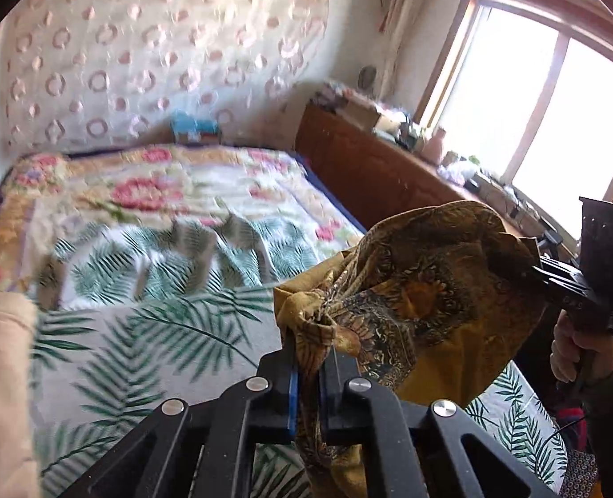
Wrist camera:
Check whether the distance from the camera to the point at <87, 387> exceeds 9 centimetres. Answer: yep
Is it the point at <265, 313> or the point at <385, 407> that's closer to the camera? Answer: the point at <385, 407>
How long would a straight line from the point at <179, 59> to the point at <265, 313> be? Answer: roughly 176.9 centimetres
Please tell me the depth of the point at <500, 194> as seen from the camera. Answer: roughly 125.1 centimetres
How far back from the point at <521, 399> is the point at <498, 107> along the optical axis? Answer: roughly 99.0 centimetres
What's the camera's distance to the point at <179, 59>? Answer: roughly 127.2 centimetres
